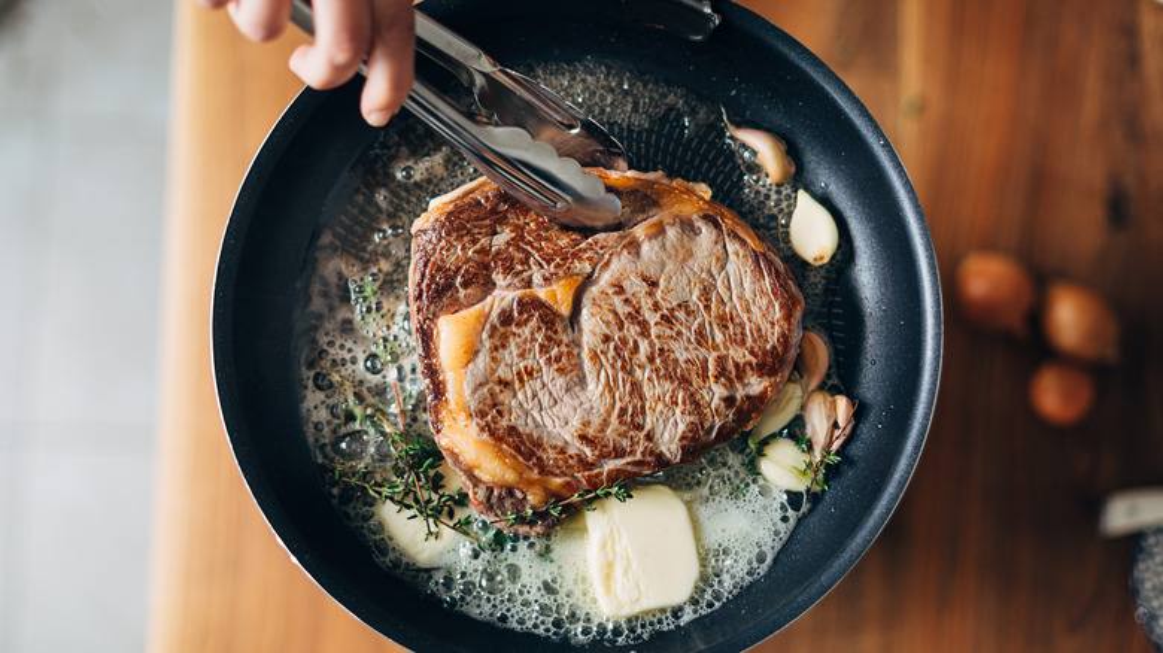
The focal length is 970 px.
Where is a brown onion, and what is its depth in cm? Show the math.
Position in the image: (1080, 324)
Endpoints: (1047, 286), (1114, 361)
Size in pixels = √((1114 - 1047)² + (361 - 286)²) = 101 px
Actual size ≈ 4.1 cm
Depth = focal length · actual size / size in pixels = 970 · 4.1 / 101 = 39.4 cm
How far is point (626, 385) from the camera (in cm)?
37.0
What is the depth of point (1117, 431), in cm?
41.6
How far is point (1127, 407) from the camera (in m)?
0.417
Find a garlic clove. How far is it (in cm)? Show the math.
Position in the image: (813, 230)
Endpoints: (801, 188), (822, 264)
Size in pixels = √((822 - 801)² + (264 - 188)²) = 79 px
Actual size ≈ 3.3 cm
Depth = focal length · actual size / size in pixels = 970 · 3.3 / 79 = 40.5 cm
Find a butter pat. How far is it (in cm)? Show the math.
Position in the image: (641, 552)
Endpoints: (631, 614), (652, 485)
Size in pixels = √((652 - 631)² + (614 - 485)²) = 131 px
Actual size ≈ 5.3 cm
Depth = focal length · actual size / size in pixels = 970 · 5.3 / 131 = 39.2 cm
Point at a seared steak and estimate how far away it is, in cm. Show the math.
Position in the image: (592, 337)
Endpoints: (422, 370), (801, 298)
Size in pixels = √((801 - 422)² + (370 - 298)²) = 386 px
Actual size ≈ 14.7 cm
Depth = focal length · actual size / size in pixels = 970 · 14.7 / 386 = 36.9 cm
